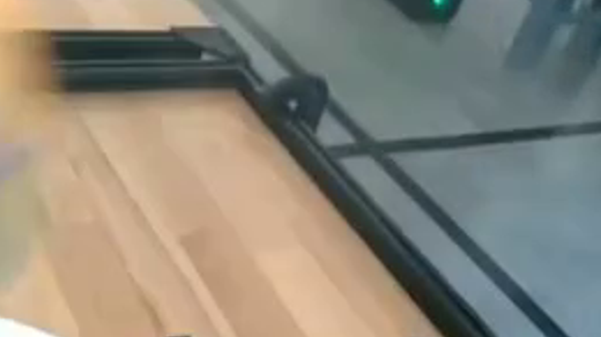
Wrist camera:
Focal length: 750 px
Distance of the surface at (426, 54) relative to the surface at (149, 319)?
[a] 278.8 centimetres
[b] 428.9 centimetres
[a] 278.8 centimetres
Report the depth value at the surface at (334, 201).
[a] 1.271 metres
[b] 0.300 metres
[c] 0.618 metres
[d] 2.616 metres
[c] 0.618 metres
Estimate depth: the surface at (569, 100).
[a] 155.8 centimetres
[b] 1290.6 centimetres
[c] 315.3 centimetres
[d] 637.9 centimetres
[c] 315.3 centimetres
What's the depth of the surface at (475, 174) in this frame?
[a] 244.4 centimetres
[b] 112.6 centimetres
[a] 244.4 centimetres
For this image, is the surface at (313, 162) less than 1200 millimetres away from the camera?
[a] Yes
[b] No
[a] Yes
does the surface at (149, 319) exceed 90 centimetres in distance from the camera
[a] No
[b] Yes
[a] No
